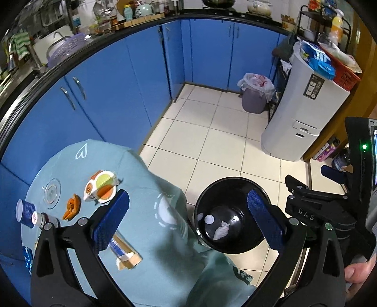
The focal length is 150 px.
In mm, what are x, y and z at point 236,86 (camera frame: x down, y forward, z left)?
(-637, 1269, -482)

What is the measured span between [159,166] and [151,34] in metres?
0.87

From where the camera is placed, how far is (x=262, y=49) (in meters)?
0.85

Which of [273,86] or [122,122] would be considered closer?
[122,122]

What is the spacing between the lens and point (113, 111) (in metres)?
0.64

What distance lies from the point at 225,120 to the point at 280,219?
1.16 metres

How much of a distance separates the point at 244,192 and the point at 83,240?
48.5 cm

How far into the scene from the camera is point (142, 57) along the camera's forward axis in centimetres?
68.3

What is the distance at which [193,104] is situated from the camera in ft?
4.19

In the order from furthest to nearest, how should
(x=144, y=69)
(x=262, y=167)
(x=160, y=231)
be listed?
(x=262, y=167) > (x=144, y=69) > (x=160, y=231)

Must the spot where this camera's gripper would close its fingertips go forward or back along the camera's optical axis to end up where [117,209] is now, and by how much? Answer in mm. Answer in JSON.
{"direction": "back", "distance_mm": 44}

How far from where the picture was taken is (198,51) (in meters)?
1.09

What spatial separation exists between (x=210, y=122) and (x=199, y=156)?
33.2cm

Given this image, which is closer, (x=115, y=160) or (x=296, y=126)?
(x=115, y=160)

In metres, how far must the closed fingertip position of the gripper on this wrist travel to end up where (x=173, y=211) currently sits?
0.12

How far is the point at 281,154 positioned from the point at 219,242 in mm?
767

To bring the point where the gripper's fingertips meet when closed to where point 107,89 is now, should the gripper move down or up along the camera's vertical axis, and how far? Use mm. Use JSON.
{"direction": "up", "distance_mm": 319}

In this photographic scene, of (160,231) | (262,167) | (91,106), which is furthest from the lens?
(262,167)

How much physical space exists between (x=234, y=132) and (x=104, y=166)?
98.8 cm

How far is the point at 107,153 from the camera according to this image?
299mm

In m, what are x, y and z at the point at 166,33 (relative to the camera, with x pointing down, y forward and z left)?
(-0.815, 0.749, 0.147)

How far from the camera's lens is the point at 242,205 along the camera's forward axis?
20.82 inches

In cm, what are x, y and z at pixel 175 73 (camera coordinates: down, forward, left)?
(-70.1, 115.6, 10.8)

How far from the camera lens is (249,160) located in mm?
942

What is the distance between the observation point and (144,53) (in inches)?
27.21

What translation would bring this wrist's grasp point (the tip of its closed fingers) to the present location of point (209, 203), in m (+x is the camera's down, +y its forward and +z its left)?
(0.163, 0.395, -0.081)

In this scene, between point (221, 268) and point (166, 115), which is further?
point (166, 115)
